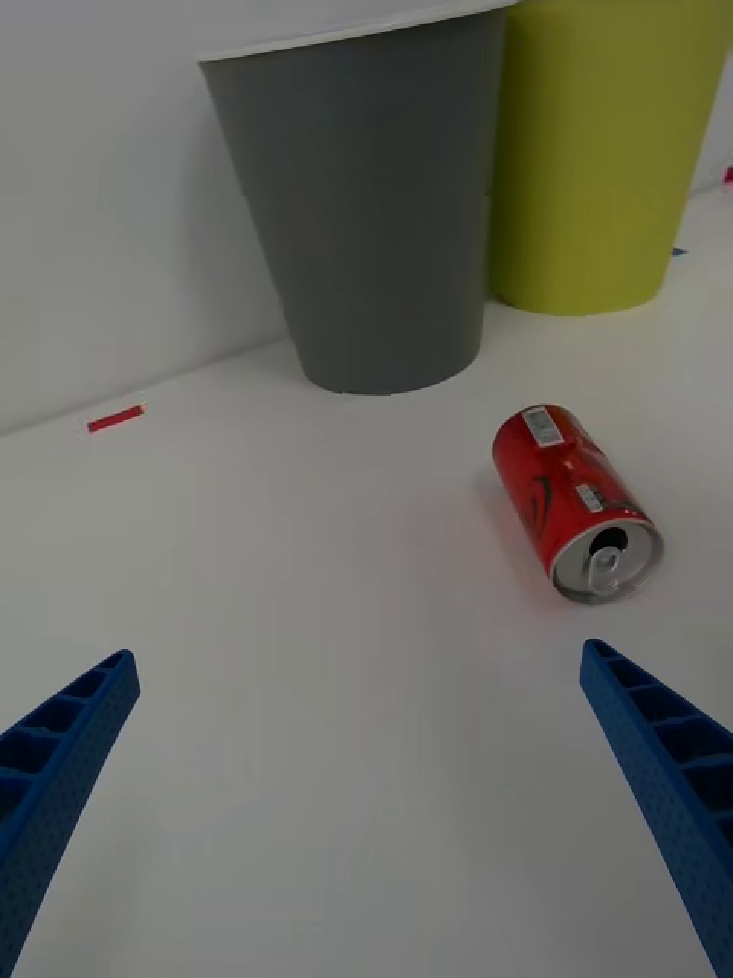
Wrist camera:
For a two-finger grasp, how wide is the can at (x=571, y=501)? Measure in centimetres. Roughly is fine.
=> 5
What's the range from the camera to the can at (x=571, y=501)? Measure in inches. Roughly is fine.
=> 11
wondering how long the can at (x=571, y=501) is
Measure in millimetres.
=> 112
